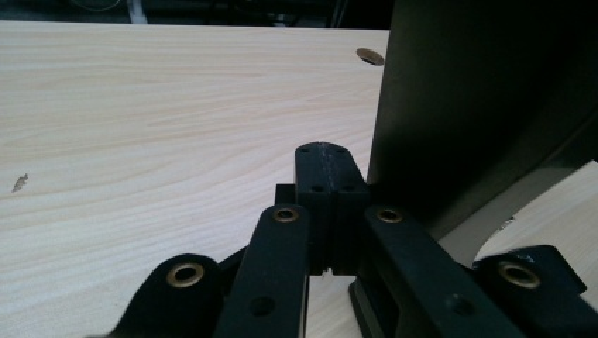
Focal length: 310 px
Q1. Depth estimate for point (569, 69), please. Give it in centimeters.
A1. 4.8 cm

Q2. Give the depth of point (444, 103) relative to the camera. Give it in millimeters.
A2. 72 mm

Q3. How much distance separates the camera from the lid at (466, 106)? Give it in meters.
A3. 0.066 m

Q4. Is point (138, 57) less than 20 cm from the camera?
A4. Nope

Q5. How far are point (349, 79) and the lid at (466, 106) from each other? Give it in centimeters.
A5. 37.6 cm

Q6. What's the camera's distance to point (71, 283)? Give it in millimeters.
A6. 184 mm

